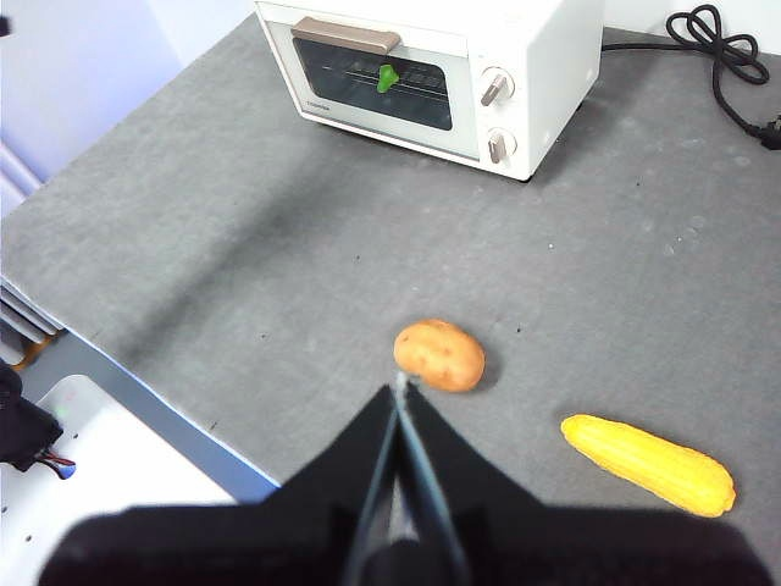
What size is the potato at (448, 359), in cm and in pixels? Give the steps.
Physical size ≈ 8.7 cm
Edges: (401, 331), (480, 378)
Apparent size = sqrt((480 - 401)^2 + (378 - 331)^2) = 92 px
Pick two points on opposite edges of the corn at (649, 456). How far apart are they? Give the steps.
Physical size ≈ 4.1 cm
Edges: (637, 484), (659, 437)
Apparent size = sqrt((659 - 637)^2 + (484 - 437)^2) = 52 px
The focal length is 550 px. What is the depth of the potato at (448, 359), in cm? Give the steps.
Distance = focal length * physical size / apparent size = 550 * 8.7 / 92 = 52.0 cm
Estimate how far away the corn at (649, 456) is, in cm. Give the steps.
Distance = focal length * physical size / apparent size = 550 * 4.1 / 52 = 43.4 cm
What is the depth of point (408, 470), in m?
0.106
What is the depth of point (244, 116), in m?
0.864
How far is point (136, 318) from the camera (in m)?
0.670
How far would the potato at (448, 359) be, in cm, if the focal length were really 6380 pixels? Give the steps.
Distance = focal length * physical size / apparent size = 6380 * 8.7 / 92 = 603.3 cm
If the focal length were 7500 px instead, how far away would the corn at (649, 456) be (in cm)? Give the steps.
Distance = focal length * physical size / apparent size = 7500 * 4.1 / 52 = 591.3 cm
